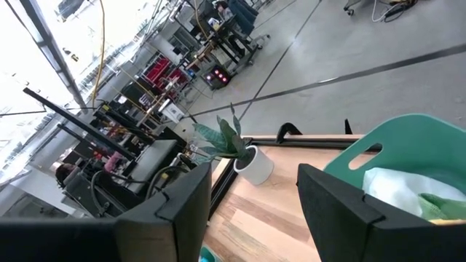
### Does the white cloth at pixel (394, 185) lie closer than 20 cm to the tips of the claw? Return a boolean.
False

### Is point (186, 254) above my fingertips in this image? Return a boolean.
False

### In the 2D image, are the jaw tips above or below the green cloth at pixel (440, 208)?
Above

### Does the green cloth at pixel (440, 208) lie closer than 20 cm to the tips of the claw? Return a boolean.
False

